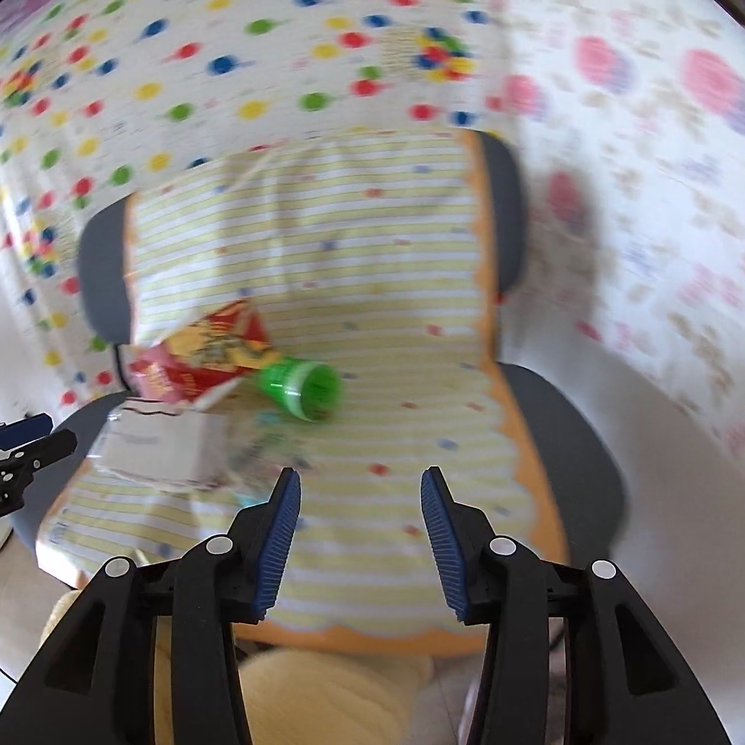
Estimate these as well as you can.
- Counting items across the picture from one side, which side, left or right, should you count from for the white packet at pixel <160, 453> to be counted after the bottle at pixel <301, 387>? Answer in JSON.
- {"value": "right"}
- If the bottle at pixel <301, 387> started tipping sideways toward the white packet at pixel <160, 453>, which side of the bottle at pixel <301, 387>, right or left as the camera sees it, would need a brace? Answer in JSON.
- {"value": "left"}
